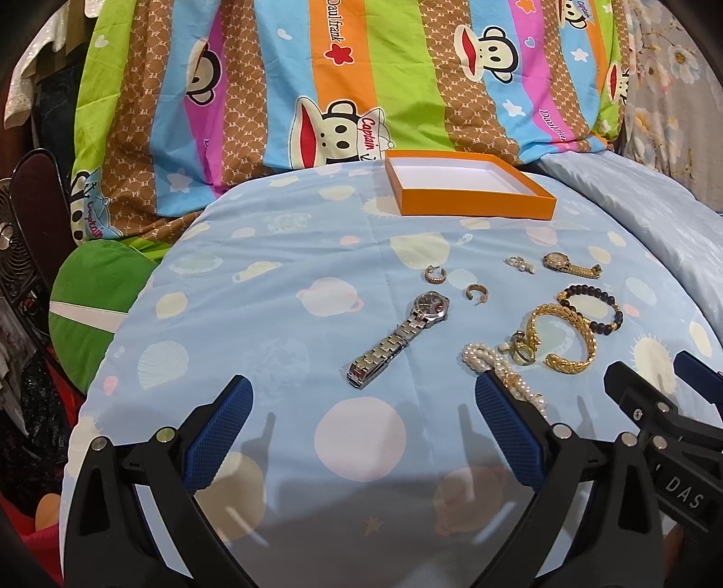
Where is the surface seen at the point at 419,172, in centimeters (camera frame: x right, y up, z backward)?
(9.4, 19.8, -41.7)

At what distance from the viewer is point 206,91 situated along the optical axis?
1.529 feet

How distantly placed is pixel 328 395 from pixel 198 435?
9.0 centimetres

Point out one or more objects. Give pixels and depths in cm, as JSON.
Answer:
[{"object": "orange box", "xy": [470, 199], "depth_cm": 28.5}, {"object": "silver watch", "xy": [400, 337], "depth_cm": 17.1}, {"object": "striped blanket", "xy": [280, 91], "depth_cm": 45.9}]

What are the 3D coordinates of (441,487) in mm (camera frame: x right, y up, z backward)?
(38, -92, -106)

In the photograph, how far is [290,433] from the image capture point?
131 mm

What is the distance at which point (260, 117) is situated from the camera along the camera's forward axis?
500 mm

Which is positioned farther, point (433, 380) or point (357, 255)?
point (357, 255)

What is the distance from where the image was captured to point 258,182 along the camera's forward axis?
430mm

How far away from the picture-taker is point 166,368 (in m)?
0.160

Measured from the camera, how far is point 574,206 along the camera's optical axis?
0.332 m

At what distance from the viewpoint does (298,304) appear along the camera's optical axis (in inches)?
8.06

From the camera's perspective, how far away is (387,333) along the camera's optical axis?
181 millimetres

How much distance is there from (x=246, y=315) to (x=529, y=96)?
0.832 metres

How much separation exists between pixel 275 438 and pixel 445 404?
0.094m

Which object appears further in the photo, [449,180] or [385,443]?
[449,180]

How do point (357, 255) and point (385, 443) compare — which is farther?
point (357, 255)

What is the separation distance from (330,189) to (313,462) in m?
0.341
